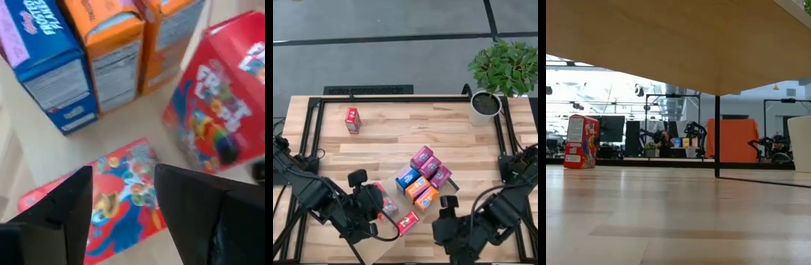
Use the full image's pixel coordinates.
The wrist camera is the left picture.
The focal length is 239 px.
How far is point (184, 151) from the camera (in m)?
0.233
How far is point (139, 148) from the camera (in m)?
0.224
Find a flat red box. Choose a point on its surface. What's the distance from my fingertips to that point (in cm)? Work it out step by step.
Where the fingertips would meet: at (122, 176), depth: about 11.0 cm
Flat red box: at (110, 195), depth: about 20.6 cm
Ahead = object depth - fingertip depth = 20.6 - 11.0 = 9.6 cm
Right of the fingertips: about -0.2 cm
Down from the fingertips: about 3.3 cm
Distance = sqrt(ahead^2 + right^2 + down^2) = sqrt(9.6^2 + (-0.2)^2 + 3.3^2) = 10.2 cm
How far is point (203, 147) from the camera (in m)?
0.194
